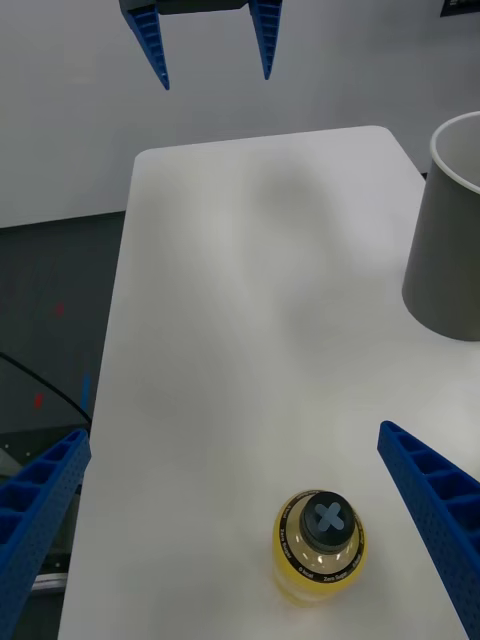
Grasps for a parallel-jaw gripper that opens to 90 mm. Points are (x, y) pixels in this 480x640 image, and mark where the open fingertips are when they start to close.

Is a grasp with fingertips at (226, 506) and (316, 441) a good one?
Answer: No

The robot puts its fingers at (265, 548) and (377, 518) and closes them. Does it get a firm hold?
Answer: Yes

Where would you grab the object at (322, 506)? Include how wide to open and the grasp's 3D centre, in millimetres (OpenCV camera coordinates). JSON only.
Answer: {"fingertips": [[277, 578], [367, 494]], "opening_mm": 78, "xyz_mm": [56, 132, 245]}

